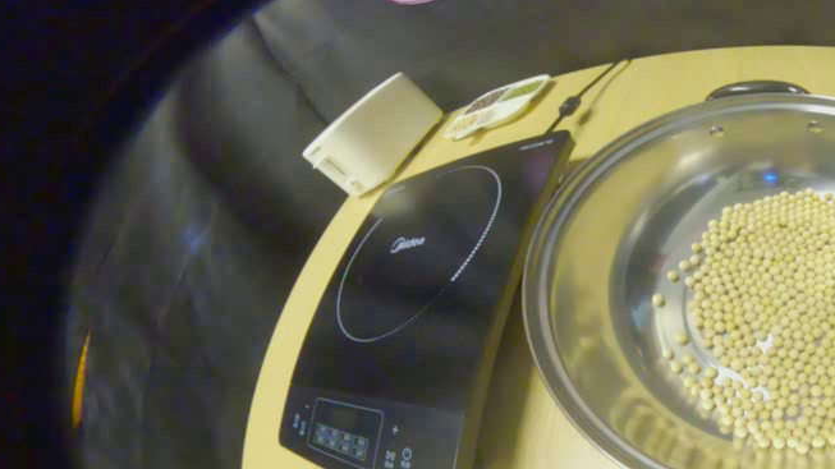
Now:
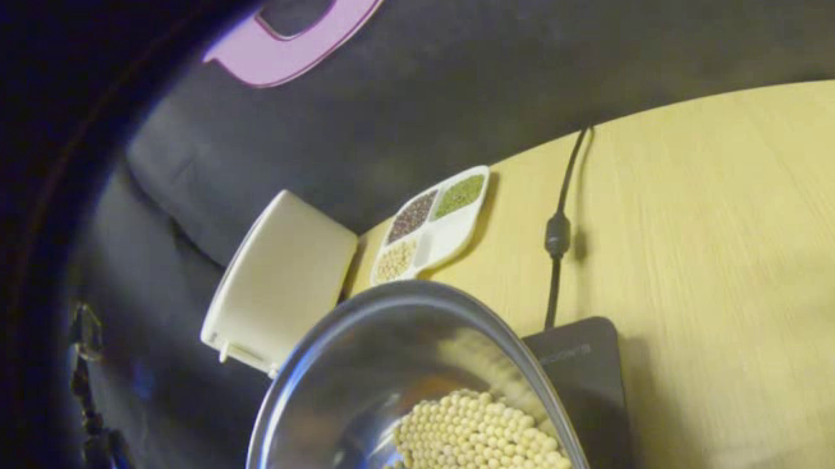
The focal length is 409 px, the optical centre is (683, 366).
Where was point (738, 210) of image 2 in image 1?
out of view
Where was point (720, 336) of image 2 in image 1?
out of view
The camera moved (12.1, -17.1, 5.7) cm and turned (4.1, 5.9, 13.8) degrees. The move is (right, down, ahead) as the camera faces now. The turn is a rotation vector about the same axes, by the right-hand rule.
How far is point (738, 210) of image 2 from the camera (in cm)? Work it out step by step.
Same point in image 1: out of view, so can't triangulate
Estimated depth ≈ 28.6 cm
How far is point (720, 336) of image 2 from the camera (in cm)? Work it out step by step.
Same point in image 1: out of view, so can't triangulate
Estimated depth ≈ 24.5 cm
